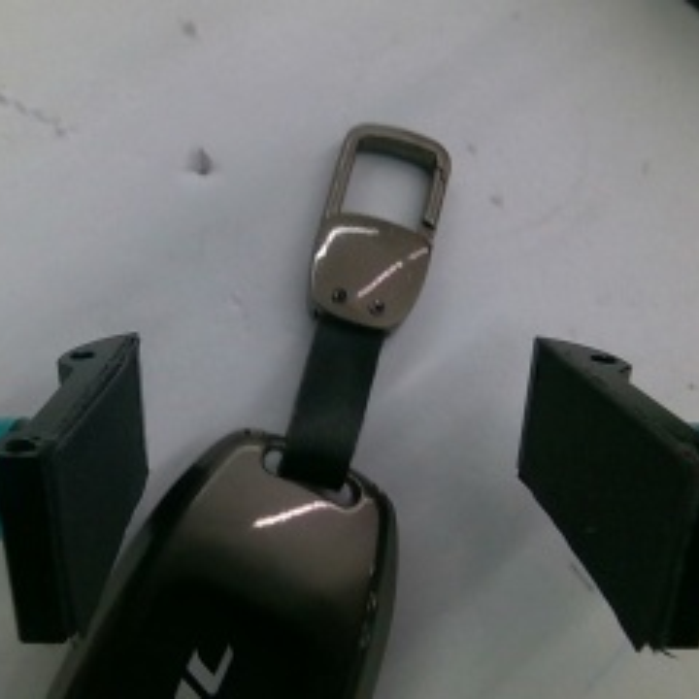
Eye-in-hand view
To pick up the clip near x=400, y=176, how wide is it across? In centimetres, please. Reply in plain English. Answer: Width-wise, the clip near x=400, y=176 comes in at 2.0 centimetres.
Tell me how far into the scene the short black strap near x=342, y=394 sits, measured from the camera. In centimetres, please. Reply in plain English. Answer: The z-distance from the camera to the short black strap near x=342, y=394 is 10.8 centimetres.
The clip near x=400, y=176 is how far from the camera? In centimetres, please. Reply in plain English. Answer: The range from the camera to the clip near x=400, y=176 is 12.6 centimetres.
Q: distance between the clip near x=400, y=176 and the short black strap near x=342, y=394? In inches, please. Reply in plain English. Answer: In the real scene, the clip near x=400, y=176 and the short black strap near x=342, y=394 are separated by 1.9 inches, point to point.
